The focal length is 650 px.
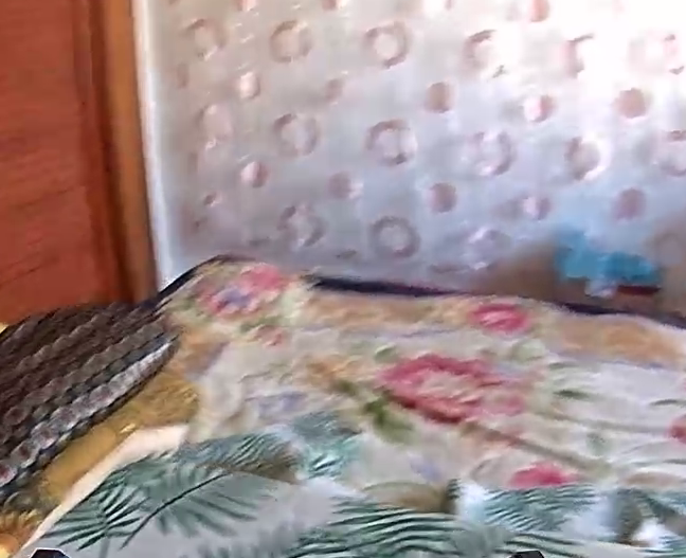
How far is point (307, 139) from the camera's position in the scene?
2179 mm

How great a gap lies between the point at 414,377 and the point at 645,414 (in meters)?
0.448

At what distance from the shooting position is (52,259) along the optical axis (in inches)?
47.39

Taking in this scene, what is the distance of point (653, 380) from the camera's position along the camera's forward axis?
122.7 cm

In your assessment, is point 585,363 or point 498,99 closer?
point 585,363

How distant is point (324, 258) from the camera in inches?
90.67

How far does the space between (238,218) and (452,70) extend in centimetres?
91.0

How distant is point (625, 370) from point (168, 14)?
1.835 m

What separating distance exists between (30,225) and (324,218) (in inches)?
48.61

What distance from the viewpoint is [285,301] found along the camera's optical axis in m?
1.508

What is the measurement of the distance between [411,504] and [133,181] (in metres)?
0.963

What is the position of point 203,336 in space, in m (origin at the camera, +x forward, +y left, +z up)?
(1.405, 0.298, -0.120)

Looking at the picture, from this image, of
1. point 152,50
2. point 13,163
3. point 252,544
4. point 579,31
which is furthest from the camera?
point 152,50

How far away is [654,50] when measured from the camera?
1.758 meters

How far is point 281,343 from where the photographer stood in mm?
1388

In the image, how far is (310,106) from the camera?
213.8 cm

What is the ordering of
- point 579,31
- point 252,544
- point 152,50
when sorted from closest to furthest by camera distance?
1. point 252,544
2. point 579,31
3. point 152,50

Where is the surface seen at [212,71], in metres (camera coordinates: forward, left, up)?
(2.182, 0.431, 0.723)

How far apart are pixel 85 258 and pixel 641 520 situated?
1134 millimetres

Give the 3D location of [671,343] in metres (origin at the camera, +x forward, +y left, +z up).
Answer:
(1.362, -0.740, -0.119)

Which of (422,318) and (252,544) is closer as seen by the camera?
(252,544)

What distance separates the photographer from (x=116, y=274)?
1.422m

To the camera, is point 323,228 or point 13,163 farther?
point 323,228
